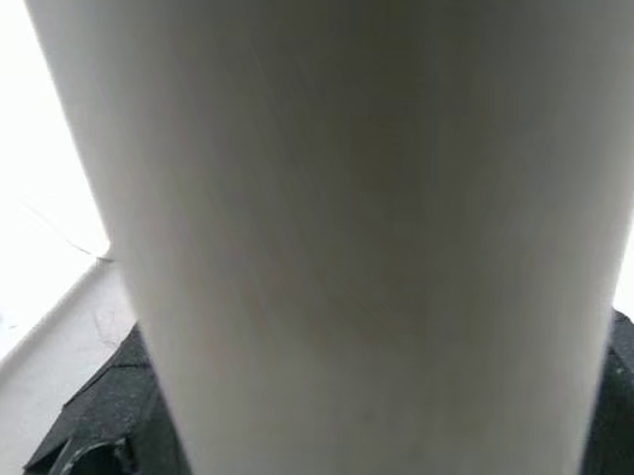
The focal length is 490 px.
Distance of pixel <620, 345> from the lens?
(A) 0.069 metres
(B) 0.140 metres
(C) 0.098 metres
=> (A)
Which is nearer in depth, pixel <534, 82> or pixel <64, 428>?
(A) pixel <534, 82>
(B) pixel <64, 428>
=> (A)
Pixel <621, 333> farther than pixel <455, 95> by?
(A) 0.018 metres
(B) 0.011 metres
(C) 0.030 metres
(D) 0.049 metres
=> (C)
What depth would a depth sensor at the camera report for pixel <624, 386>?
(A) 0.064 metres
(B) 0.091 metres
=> (A)
